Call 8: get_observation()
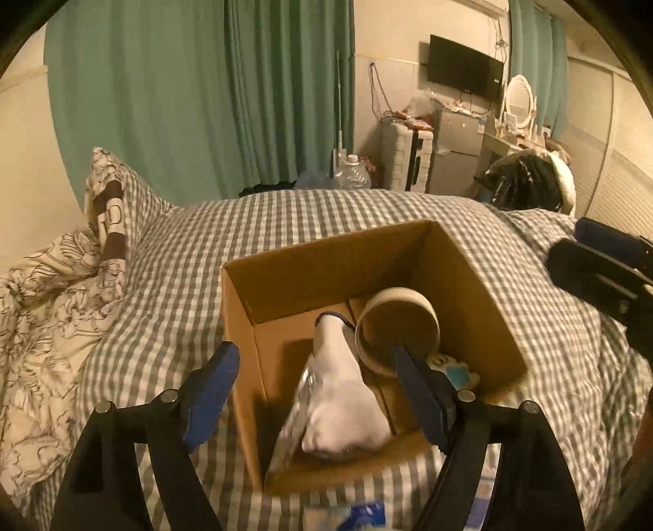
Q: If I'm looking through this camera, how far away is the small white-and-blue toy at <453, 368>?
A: 20.8 cm
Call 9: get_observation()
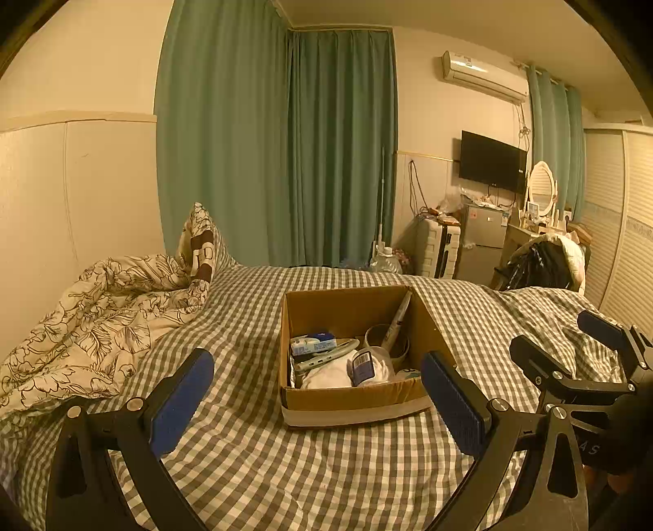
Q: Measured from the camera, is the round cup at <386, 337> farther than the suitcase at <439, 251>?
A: No
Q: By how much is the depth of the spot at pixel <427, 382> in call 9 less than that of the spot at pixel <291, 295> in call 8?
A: 15.9 cm
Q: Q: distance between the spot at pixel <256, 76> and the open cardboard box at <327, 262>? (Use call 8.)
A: 197.8 cm
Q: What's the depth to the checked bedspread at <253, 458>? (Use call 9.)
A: 23.9 cm
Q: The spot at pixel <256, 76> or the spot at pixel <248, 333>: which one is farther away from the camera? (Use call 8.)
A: The spot at pixel <256, 76>
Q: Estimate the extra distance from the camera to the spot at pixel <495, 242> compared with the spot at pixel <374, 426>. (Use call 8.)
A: 20.3 cm
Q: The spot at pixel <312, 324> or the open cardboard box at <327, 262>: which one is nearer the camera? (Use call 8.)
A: The open cardboard box at <327, 262>
